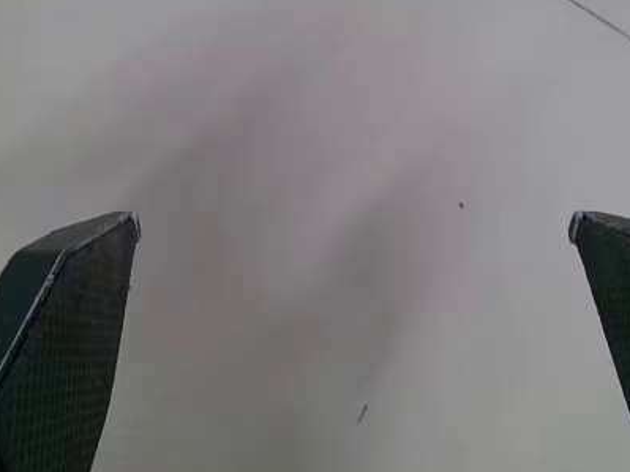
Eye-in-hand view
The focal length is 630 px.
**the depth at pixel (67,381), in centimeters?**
Its depth is about 7.1 centimeters.

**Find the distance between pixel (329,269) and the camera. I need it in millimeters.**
About 196 millimeters.

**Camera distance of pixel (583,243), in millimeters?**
104 millimeters or so.

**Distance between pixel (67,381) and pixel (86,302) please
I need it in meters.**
My estimate is 0.011 meters.

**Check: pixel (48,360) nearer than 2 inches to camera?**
No.

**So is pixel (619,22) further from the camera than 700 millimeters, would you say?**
No.

